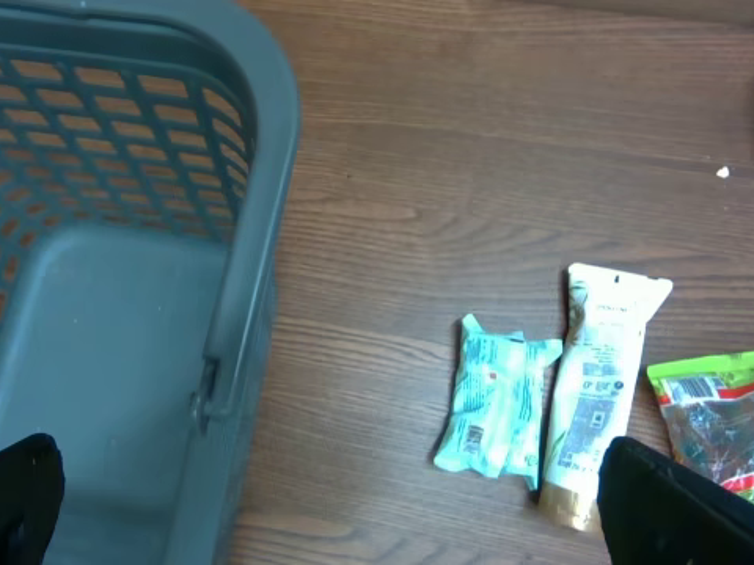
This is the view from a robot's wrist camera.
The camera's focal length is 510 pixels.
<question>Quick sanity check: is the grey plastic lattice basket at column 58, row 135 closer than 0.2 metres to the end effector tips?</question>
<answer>no</answer>
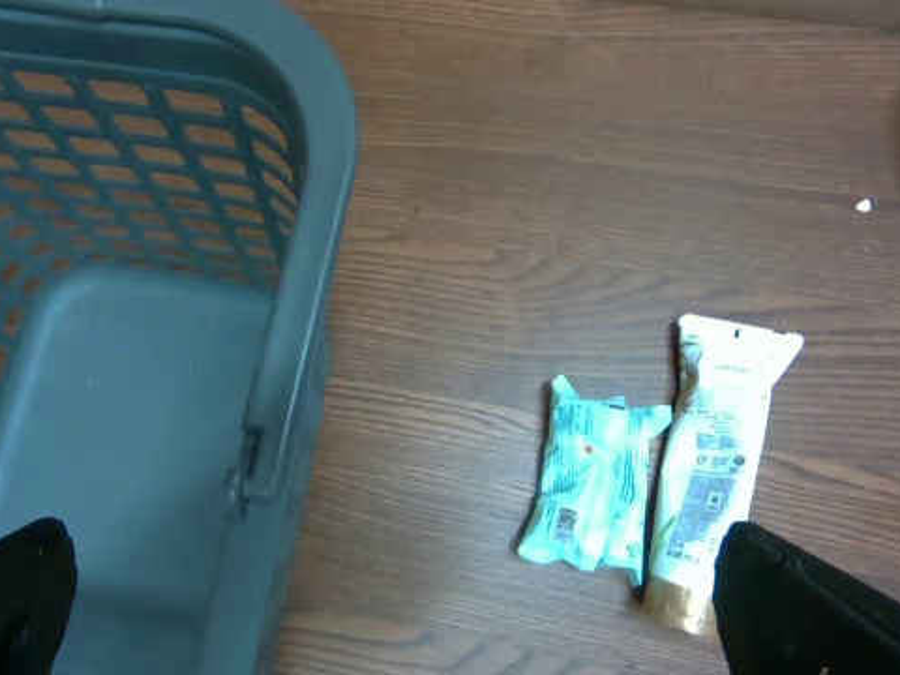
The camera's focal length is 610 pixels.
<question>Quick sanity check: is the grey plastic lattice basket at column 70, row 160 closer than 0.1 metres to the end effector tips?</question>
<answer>no</answer>
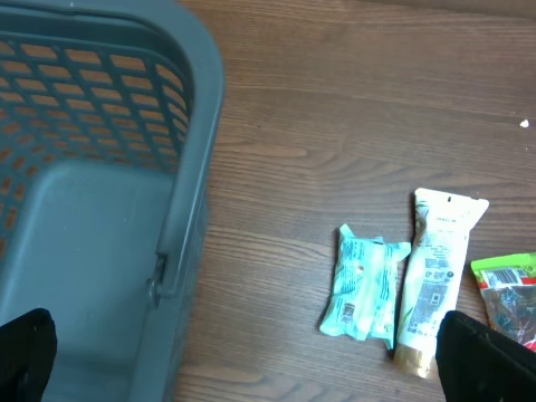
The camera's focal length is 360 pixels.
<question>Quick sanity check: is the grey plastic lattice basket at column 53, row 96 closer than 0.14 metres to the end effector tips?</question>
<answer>no</answer>
